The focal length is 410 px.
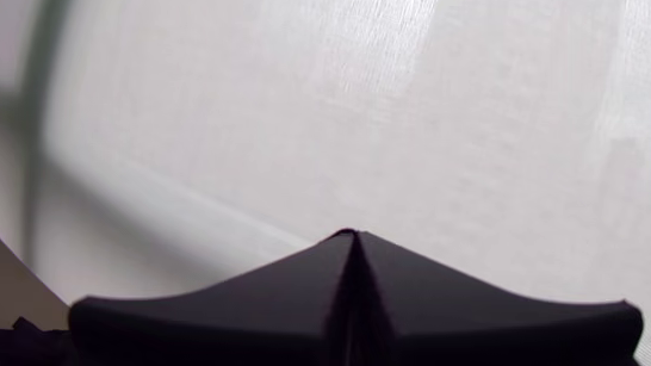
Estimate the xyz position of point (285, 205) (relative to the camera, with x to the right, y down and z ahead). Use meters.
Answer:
(-0.045, 0.026, 0.463)

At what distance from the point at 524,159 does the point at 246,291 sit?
0.39 metres

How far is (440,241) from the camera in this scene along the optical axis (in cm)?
42.4

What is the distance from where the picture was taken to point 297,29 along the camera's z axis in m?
0.42

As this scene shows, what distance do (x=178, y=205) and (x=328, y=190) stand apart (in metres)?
0.20

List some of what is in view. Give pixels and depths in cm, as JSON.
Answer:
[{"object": "bright blind", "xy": [502, 103], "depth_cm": 38.1}]

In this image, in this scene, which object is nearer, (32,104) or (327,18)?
(327,18)

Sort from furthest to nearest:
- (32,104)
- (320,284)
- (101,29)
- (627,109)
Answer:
(32,104)
(101,29)
(627,109)
(320,284)

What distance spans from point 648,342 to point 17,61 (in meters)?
1.06

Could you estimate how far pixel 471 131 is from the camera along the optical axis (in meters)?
0.40

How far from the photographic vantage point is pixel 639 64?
0.33 metres

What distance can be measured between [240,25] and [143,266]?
35.5 centimetres

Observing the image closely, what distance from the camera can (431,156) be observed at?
411 millimetres

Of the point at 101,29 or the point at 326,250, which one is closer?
the point at 326,250

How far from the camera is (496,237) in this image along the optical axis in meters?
0.41

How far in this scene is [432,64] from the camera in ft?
1.29

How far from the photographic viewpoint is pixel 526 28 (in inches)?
14.14

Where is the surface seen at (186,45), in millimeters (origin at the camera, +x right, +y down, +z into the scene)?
(-173, -163, 462)
